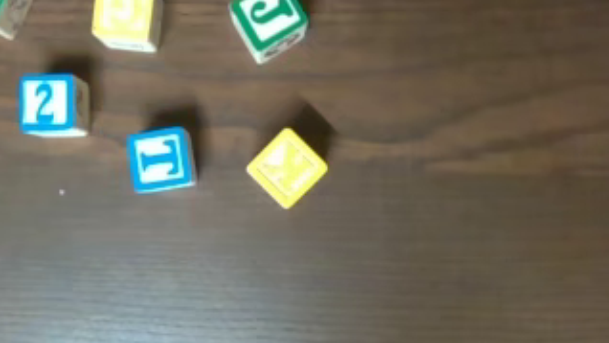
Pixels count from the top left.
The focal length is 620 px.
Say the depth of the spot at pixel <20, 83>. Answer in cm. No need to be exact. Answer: 34 centimeters
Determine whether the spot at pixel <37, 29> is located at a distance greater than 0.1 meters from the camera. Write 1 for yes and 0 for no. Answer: 1
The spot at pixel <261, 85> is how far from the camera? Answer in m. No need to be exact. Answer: 0.35 meters
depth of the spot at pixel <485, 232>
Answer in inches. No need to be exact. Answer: 14 inches
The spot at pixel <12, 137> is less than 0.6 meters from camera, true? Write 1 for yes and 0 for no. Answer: 1
